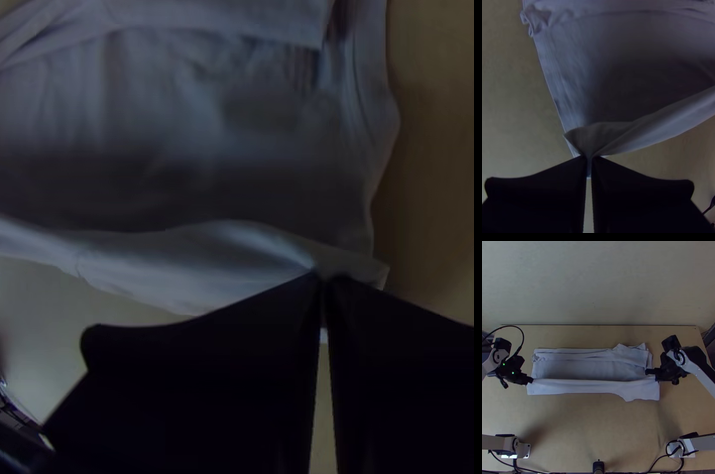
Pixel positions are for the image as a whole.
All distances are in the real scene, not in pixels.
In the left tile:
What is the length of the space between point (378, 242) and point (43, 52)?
0.34m

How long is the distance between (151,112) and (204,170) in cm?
6.8

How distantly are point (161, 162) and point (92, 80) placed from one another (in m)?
0.11

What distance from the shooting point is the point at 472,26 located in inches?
5.66

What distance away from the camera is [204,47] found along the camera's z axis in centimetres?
20.7

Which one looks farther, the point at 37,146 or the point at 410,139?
the point at 37,146

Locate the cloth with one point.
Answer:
(197, 252)

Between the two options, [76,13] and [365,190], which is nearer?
[365,190]

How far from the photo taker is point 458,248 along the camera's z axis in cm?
18.0

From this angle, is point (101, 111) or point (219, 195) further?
point (101, 111)

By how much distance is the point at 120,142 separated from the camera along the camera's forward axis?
0.25m

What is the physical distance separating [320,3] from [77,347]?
0.37 meters

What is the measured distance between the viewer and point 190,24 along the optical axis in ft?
0.65

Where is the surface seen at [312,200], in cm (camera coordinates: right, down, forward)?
(4.1, -2.0, 18.6)

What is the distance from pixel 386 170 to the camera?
0.609 feet

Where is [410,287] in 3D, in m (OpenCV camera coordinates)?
(0.106, 0.035, 0.196)

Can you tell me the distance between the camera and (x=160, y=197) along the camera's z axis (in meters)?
0.23

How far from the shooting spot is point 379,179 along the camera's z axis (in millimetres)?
182
